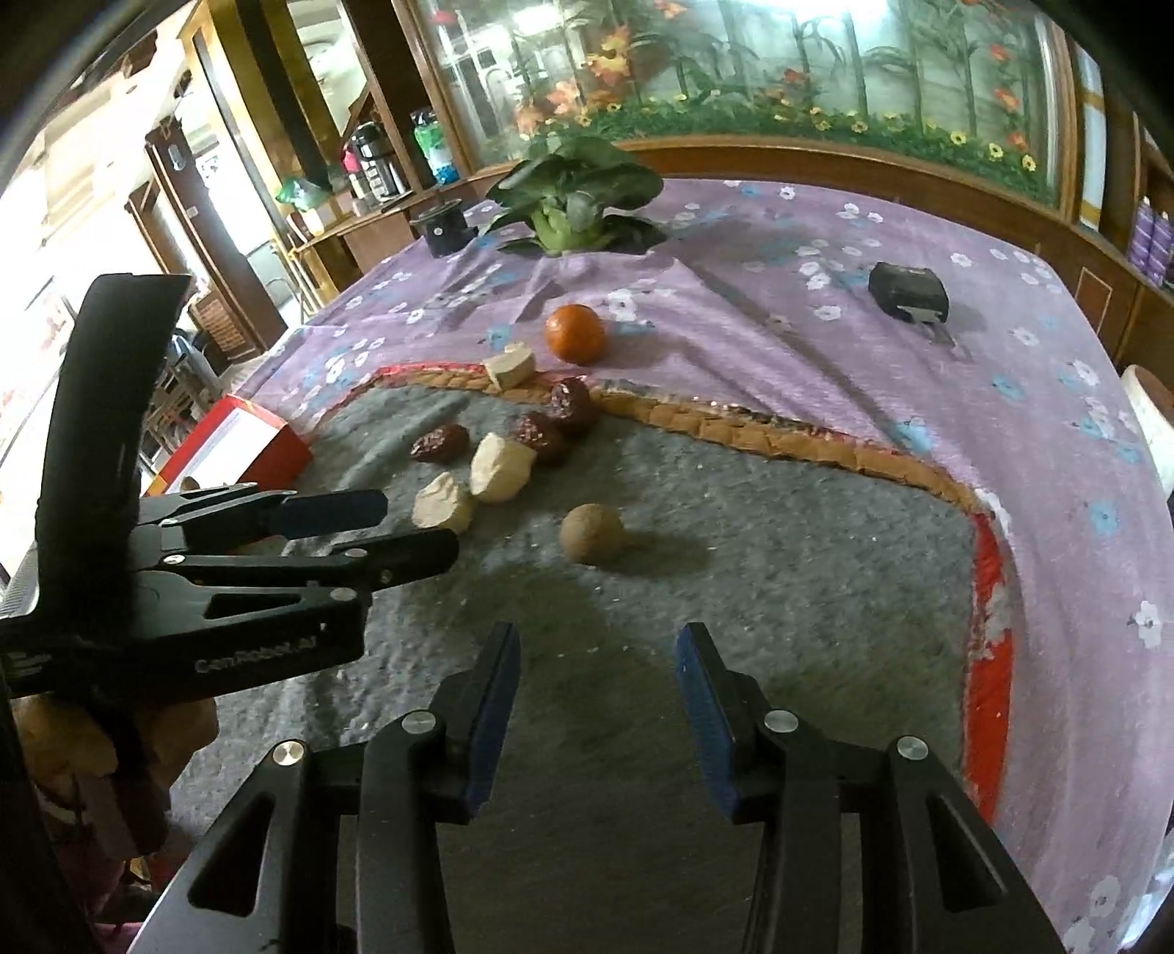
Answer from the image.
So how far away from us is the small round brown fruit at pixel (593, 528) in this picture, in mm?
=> Around 154 millimetres
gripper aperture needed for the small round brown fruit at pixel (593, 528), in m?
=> Around 0.023 metres
